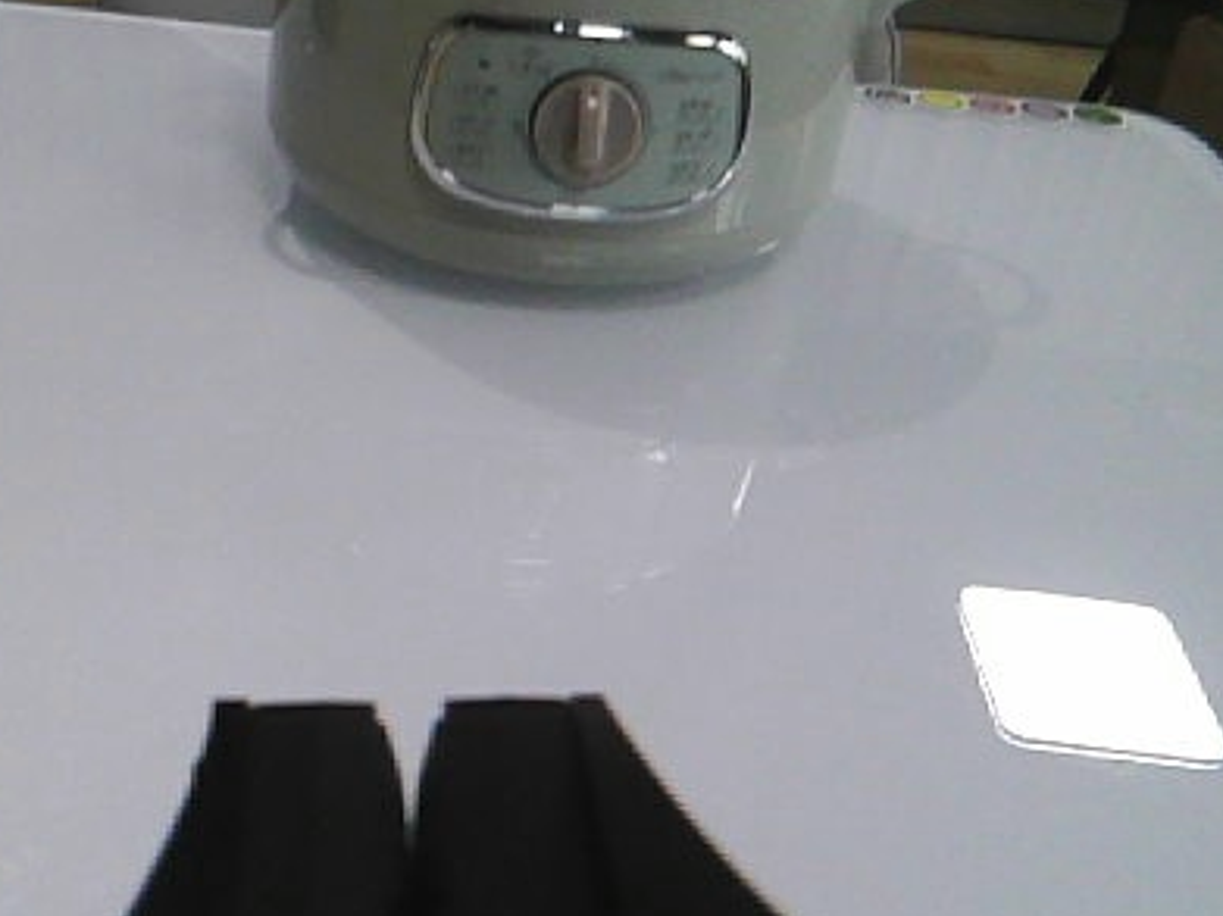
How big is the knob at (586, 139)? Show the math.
Real span: about 4.1 cm
Edges: (586, 73), (586, 189)
Span in pixels = 189 - 73 = 116 px
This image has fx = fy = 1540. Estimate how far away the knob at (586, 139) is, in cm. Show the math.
Depth = focal length * real span / span in pixels = 1540 * 4.1 / 116 = 54.4 cm
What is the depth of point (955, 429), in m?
0.56
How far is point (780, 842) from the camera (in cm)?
37.6
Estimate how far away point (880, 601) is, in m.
0.46
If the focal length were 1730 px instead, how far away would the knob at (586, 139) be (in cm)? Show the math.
Depth = focal length * real span / span in pixels = 1730 * 4.1 / 116 = 61.1 cm
